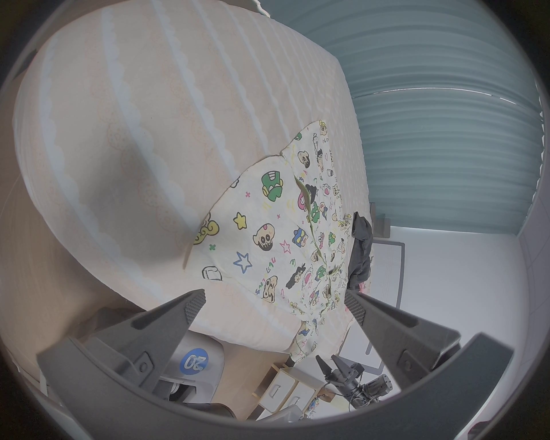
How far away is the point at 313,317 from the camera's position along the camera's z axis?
0.400 metres

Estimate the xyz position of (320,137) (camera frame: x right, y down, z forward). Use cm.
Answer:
(12.4, -22.3, 36.3)

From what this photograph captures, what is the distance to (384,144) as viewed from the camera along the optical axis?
1.147m

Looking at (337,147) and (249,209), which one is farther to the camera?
(337,147)

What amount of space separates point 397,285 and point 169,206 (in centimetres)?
188.8

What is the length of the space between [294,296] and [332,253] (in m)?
0.244

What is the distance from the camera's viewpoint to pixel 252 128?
0.196 metres

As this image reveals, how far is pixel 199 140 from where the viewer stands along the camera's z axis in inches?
5.51

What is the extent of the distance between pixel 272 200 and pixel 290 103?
0.226 m

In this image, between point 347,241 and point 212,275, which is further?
point 347,241

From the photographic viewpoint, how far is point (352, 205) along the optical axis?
732 mm

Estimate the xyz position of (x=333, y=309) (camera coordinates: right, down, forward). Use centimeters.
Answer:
(22.9, 34.7, 50.3)

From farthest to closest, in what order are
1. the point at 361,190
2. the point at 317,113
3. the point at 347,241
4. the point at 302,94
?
1. the point at 361,190
2. the point at 347,241
3. the point at 317,113
4. the point at 302,94

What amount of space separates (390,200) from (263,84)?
1.993 metres

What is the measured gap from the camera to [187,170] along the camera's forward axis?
0.134 m

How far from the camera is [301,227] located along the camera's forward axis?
0.291 meters

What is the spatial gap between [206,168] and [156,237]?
8.9 cm

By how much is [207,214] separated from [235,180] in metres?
0.056

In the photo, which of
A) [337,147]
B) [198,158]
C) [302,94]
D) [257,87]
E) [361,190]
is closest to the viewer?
[198,158]

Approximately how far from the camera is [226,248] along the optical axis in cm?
17.1

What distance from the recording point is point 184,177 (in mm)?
133

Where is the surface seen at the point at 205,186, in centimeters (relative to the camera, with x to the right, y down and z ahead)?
(-7.5, -3.7, 15.1)

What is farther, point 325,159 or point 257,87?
point 325,159
